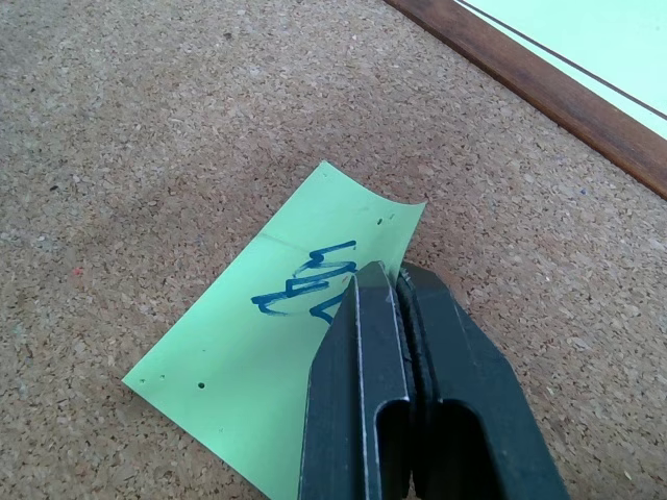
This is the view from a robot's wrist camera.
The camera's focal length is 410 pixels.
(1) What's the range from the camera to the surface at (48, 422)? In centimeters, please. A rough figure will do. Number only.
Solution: 9
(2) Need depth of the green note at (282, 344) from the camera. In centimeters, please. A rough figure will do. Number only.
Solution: 10
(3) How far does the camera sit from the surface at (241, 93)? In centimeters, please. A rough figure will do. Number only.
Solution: 13
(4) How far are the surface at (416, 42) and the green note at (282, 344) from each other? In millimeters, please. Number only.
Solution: 117
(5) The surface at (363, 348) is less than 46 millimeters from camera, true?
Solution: no
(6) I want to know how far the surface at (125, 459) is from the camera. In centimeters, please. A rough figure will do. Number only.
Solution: 9
